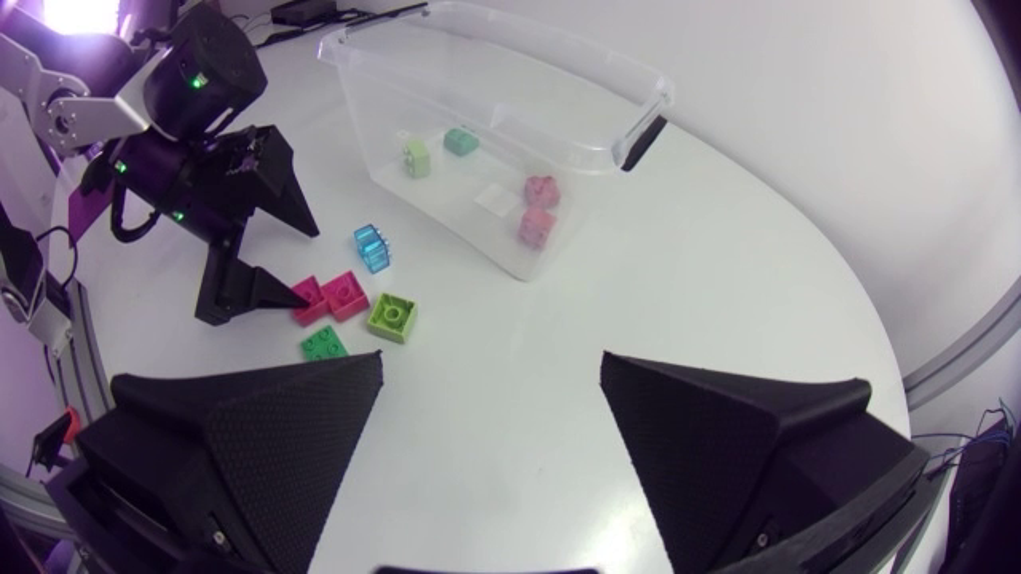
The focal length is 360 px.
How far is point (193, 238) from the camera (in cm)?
32.6
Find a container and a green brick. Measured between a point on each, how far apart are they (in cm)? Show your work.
Container: pixel (547, 102), depth ≈ 35.5 cm
Green brick: pixel (394, 311), depth ≈ 29.0 cm
Difference across the image ≈ 25.3 cm
Depth difference = 35.5 - 29.0 = 6.5 cm
Straight-line distance = √(difference across the image² + depth difference²) = √(25.3² + 6.5²) = 26.1 cm
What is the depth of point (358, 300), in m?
0.287
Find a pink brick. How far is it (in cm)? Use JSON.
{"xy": [342, 292], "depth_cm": 29.5}
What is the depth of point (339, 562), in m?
0.182
